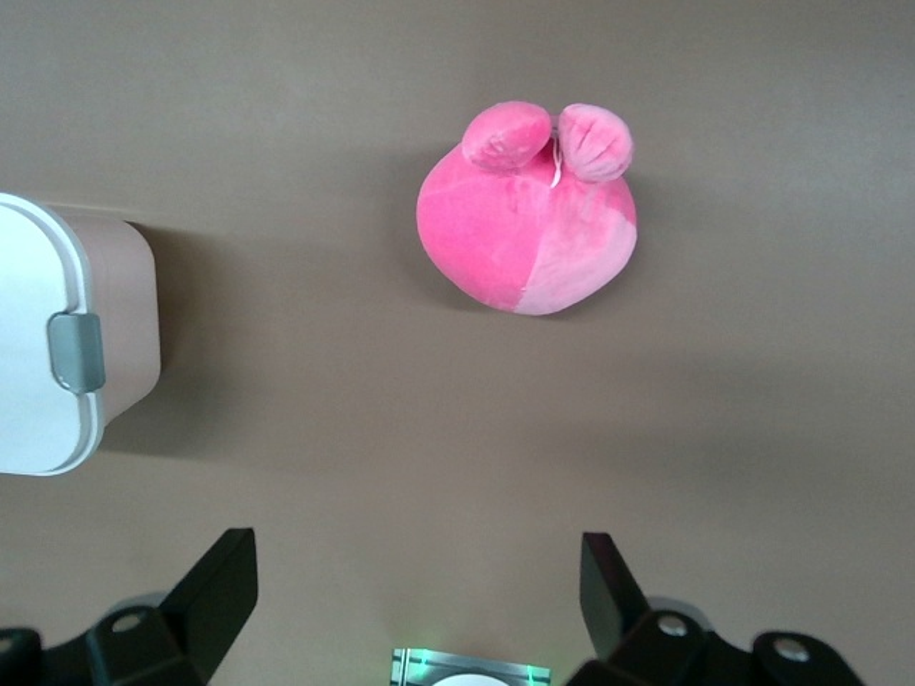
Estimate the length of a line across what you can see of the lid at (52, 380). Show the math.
True size ≈ 21.8 cm
Edge pixels: (52, 213), (52, 473)
Size in pixels = 473 − 213 = 260 px
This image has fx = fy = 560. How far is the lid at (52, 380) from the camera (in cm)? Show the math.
Distance from the camera = focal length × true size / size in pixels = 560 × 21.8 / 260 = 47.0 cm
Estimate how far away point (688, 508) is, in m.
0.602
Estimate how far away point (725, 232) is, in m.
0.528
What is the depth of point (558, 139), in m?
0.386
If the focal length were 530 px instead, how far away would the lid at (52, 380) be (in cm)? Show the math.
Distance from the camera = focal length × true size / size in pixels = 530 × 21.8 / 260 = 44.4 cm
